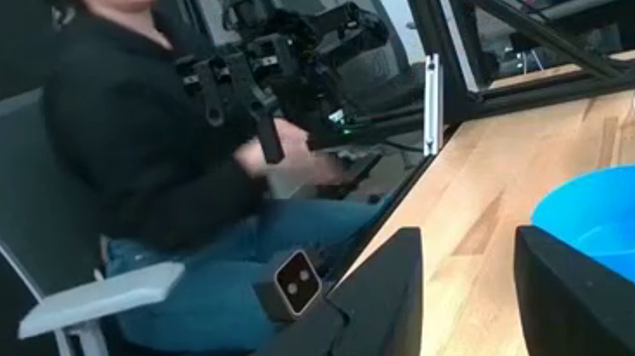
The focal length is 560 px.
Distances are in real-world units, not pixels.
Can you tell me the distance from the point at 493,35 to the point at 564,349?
87.4cm

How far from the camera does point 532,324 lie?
0.086 m

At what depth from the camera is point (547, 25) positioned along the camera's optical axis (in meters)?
0.732

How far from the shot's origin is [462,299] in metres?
0.401

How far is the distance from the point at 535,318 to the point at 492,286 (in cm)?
33.2

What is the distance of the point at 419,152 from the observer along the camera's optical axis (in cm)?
80.5

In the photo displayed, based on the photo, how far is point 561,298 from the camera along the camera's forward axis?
0.075m

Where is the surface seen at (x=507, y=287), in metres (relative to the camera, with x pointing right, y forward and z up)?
(0.139, 0.394, -0.081)

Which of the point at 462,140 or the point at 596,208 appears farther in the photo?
the point at 462,140

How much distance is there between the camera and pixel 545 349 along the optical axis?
3.24 inches

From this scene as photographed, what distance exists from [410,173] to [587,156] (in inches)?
9.80

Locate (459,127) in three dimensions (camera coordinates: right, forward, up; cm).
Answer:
(22.1, 84.2, 7.9)

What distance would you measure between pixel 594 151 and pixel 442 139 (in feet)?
0.852

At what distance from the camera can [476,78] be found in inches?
34.72

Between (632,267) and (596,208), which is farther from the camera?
(596,208)

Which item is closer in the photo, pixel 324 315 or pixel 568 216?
pixel 324 315

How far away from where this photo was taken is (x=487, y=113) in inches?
32.87

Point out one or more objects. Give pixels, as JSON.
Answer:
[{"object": "person", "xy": [154, 168]}]
